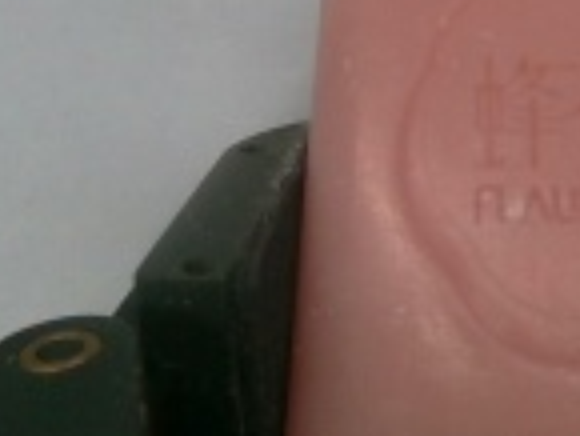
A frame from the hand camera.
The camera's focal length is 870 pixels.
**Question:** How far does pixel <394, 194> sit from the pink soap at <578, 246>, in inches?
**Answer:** Around 0.6 inches.

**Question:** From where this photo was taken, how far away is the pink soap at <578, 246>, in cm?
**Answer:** 7.1 centimetres from the camera.

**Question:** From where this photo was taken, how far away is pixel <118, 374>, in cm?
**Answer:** Pixel <118, 374> sits about 6.5 centimetres away.

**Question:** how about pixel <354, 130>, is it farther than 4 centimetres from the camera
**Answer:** Yes.

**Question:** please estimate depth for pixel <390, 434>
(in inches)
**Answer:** Estimated at 2.8 inches.

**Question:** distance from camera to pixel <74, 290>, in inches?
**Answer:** About 4.5 inches from the camera.

